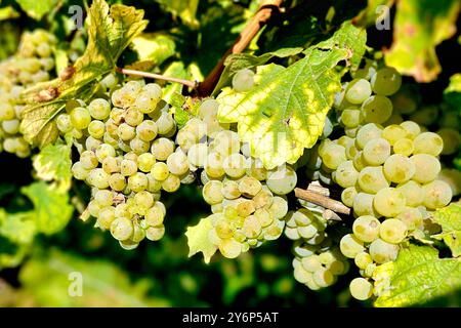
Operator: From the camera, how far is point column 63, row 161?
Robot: I'd say 18.8 inches.
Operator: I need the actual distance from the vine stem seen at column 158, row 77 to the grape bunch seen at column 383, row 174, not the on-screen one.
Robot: I get 5.2 inches.
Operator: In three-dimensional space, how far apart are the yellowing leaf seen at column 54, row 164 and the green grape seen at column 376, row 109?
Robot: Roughly 8.0 inches.
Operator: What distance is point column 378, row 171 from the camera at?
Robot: Looks like 14.9 inches.
